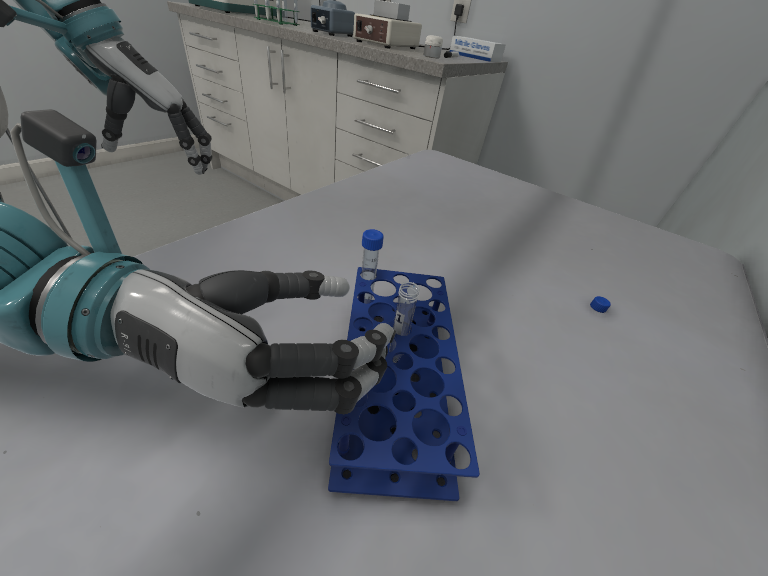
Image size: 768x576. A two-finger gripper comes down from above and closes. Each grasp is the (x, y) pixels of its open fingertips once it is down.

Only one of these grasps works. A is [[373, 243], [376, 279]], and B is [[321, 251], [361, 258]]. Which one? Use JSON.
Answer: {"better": "A", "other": "finger_hits_object"}

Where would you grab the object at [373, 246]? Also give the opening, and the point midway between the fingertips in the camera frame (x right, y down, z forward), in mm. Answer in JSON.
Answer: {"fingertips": [[350, 257], [390, 262]], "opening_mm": 41, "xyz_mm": [-14, -29, 334]}

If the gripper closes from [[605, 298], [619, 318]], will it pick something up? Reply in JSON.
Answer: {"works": false, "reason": "misses"}

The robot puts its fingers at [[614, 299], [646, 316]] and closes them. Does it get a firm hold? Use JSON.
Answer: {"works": false, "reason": "misses"}

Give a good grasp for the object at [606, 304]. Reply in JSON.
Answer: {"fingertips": [[583, 298], [614, 315]]}

